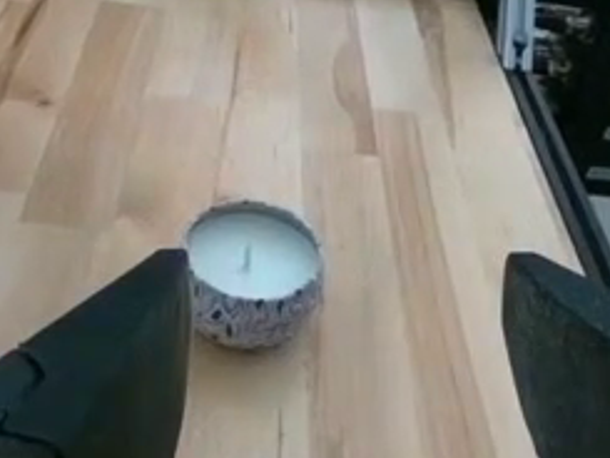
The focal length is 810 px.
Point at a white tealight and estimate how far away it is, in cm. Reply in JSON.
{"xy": [255, 275], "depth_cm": 32.4}
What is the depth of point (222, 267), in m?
0.326
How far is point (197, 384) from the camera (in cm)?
31.7
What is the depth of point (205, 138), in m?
0.441
